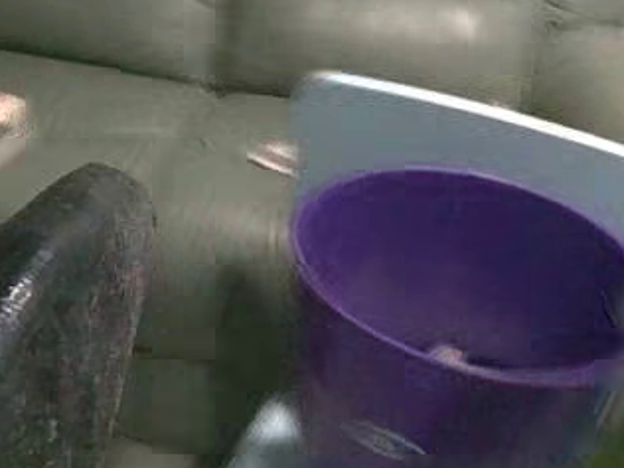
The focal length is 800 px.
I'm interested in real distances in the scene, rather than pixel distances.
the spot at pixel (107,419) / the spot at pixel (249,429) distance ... 94.9 centimetres.
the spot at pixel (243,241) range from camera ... 88.5 centimetres.
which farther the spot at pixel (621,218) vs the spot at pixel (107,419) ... The spot at pixel (621,218).
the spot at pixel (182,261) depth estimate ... 88.3 centimetres.
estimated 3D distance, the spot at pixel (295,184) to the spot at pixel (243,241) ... 11.6 centimetres.
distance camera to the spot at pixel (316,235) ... 67.7 centimetres.
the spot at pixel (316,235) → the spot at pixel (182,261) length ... 25.3 centimetres.
